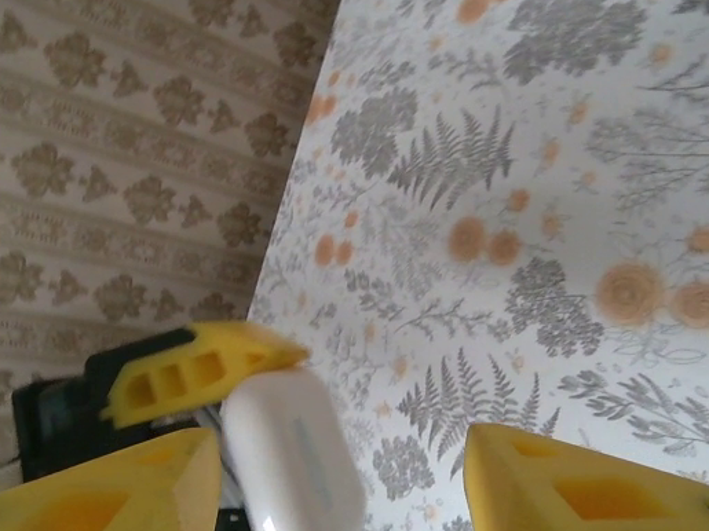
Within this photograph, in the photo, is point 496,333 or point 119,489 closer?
point 119,489

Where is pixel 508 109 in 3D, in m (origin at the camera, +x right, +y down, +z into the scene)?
(0.131, -0.133, 0.458)

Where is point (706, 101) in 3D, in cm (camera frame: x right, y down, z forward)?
(21.8, -10.2, 33.3)

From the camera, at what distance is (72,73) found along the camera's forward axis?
640mm

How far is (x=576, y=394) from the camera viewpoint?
362mm

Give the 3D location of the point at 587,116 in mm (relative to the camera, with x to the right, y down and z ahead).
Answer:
(171, -110, 396)

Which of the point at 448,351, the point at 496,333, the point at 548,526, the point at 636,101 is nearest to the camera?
the point at 548,526

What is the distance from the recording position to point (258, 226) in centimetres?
82.2

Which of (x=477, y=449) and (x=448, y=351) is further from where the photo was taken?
(x=448, y=351)

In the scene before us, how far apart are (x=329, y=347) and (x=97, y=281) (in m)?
0.348

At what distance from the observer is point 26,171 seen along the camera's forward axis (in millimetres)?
636

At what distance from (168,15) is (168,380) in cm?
65.5

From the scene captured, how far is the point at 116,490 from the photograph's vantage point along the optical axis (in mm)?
71

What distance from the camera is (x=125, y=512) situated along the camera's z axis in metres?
0.065

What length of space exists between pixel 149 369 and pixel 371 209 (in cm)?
42.6

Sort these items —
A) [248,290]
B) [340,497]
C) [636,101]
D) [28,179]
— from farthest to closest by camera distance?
[248,290], [28,179], [636,101], [340,497]

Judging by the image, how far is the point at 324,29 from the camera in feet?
2.666

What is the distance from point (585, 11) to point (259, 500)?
42.6cm

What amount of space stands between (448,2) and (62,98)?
1.549 ft

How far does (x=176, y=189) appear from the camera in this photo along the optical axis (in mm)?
742

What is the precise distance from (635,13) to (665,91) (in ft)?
0.236

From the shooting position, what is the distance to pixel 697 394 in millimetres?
307
